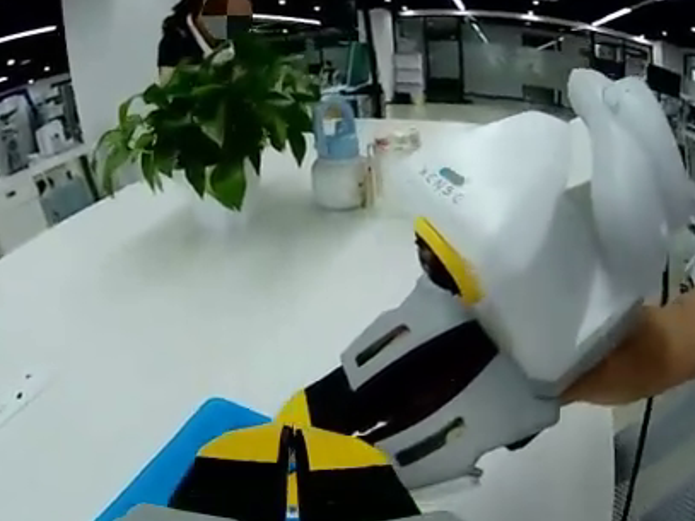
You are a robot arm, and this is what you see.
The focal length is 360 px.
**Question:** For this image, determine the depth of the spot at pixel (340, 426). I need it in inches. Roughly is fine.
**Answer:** Roughly 6 in

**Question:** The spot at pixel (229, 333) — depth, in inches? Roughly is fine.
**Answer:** Roughly 15 in

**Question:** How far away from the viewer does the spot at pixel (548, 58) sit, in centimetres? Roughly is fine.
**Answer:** Roughly 463 cm

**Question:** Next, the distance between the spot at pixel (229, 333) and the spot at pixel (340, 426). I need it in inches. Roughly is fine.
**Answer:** Roughly 11 in

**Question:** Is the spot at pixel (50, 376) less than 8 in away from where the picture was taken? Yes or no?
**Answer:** No

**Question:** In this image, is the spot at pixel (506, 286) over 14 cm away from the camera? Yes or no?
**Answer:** No

